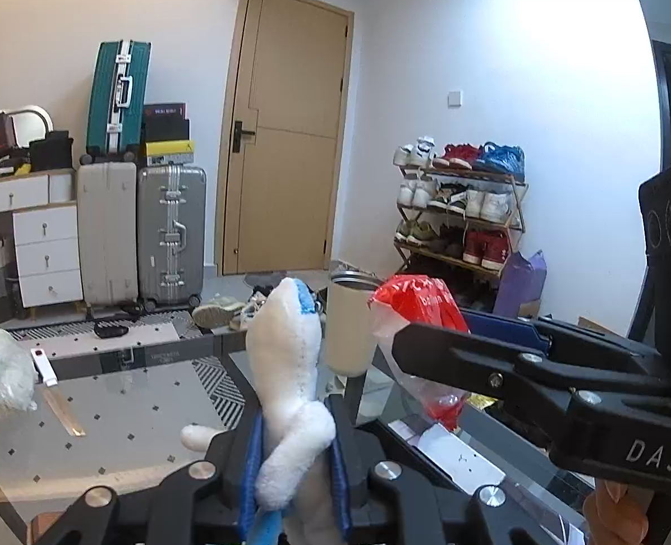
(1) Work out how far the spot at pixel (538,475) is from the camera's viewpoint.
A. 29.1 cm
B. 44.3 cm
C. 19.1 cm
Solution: A
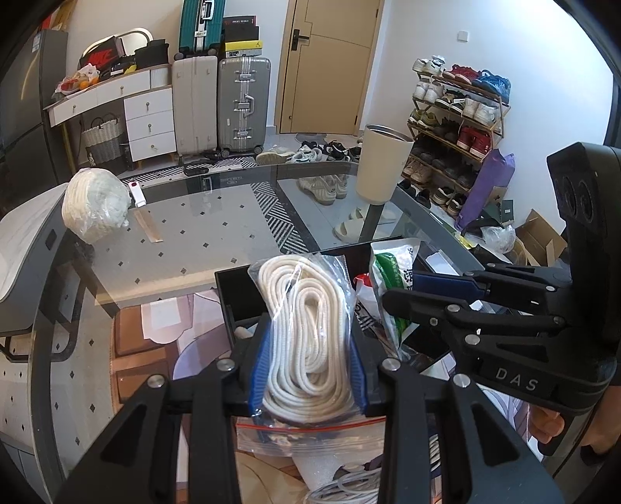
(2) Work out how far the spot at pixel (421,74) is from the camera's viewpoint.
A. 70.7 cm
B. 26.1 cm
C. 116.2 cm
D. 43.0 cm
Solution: C
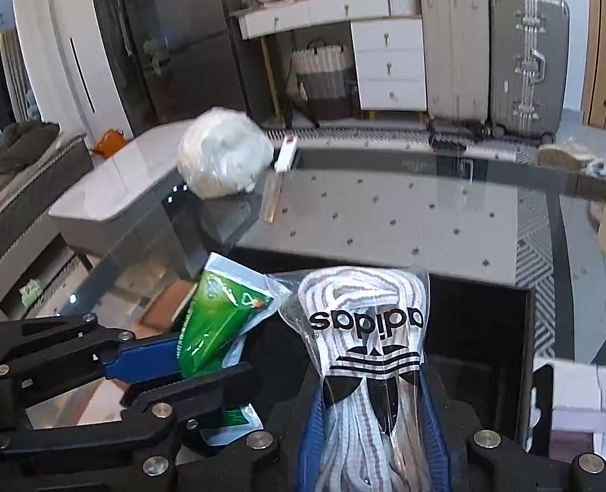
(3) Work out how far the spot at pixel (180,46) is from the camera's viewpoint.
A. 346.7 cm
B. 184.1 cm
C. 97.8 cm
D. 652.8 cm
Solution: B
